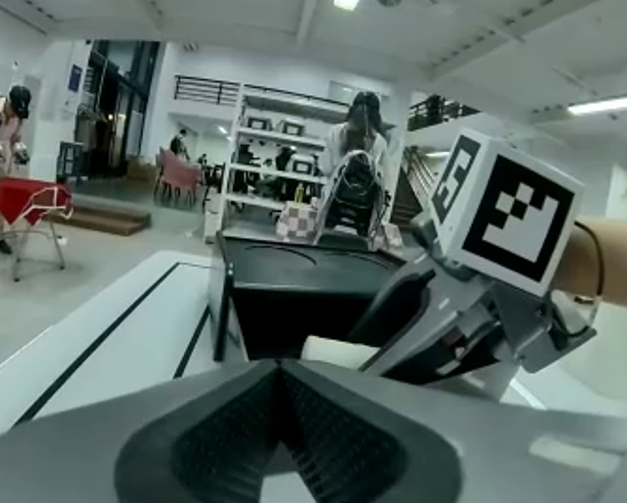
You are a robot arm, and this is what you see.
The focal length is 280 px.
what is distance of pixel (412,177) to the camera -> 497.6 centimeters.
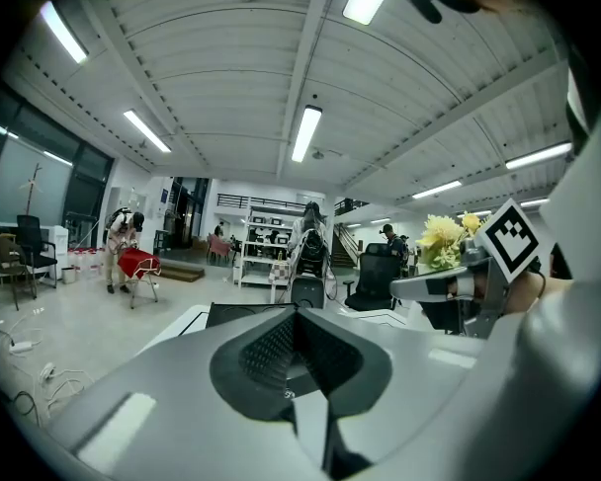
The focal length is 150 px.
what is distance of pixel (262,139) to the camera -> 239.5 centimeters.
